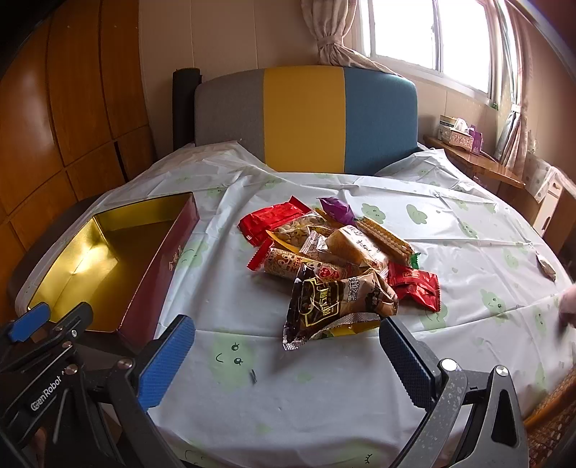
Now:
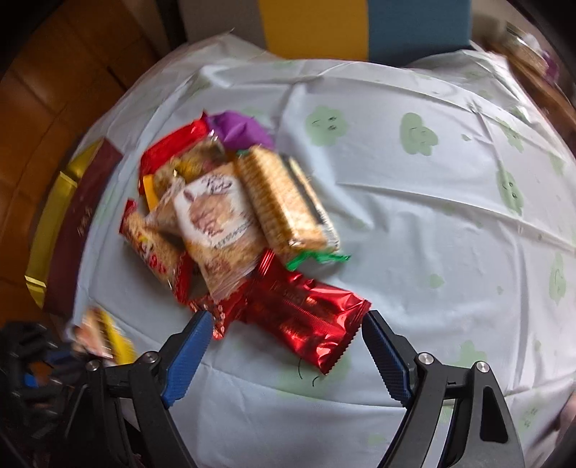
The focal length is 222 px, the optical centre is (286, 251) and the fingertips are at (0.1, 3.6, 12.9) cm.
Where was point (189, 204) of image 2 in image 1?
[350, 237]
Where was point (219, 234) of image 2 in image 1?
[371, 251]
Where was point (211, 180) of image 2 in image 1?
[350, 229]
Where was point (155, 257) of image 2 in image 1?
[326, 269]
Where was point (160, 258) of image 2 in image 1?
[331, 269]
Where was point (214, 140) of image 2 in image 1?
[319, 215]
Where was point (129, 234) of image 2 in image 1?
[283, 261]
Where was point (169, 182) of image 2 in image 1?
[305, 233]
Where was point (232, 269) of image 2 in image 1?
[383, 265]
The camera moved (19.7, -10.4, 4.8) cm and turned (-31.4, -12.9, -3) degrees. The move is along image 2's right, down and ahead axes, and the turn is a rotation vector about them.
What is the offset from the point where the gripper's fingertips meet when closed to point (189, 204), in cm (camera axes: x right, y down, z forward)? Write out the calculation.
Match in image 1: (350, 237)
Lens distortion: small
Without the rotation = (350, 237) rotated by (31.4, 12.9, 3) degrees = (438, 91)
Shift in x = 438 - 189 = 249 px
Pixels from centre = 438 - 286 = 152 px
Depth = (focal length * move right - pixels from centre * move ahead) / shift = (222 * 19.7 - 152 * 4.8) / 249 = (4373.4 - 729.6) / 249 = 3643.8 / 249 = 14.6 cm
Right of the camera: about -7.0 cm
Down from the camera: about -3.4 cm
Offset = (right, down, depth) - fingertips = (-7.0, -3.4, 14.6) - (0.1, 3.6, 12.9) = (-7.1, -7.0, 1.7) cm
Would closing now pinch that exact spot? no
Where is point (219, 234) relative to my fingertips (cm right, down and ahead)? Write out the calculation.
Match in image 1: (371, 251)
Lens distortion: small
Without the rotation = (371, 251) rotated by (31.4, 12.9, 3) degrees = (462, 113)
Shift in x = 462 - 219 = 243 px
Pixels from centre = 462 - 286 = 176 px
Depth = (focal length * move right - pixels from centre * move ahead) / shift = (222 * 19.7 - 176 * 4.8) / 243 = (4373.4 - 844.8) / 243 = 3528.6 / 243 = 14.5 cm
Right of the camera = (x - centre x) * depth / focal length = (219 - 286) * 14.5 / 222 = -4.4 cm
Down from the camera = (y - centre y) * depth / focal length = (234 - 251) * 14.5 / 222 = -1.1 cm
Offset = (right, down, depth) - fingertips = (-4.4, -1.1, 14.5) - (0.1, 3.6, 12.9) = (-4.5, -4.7, 1.6) cm
Would closing now pinch that exact spot? no
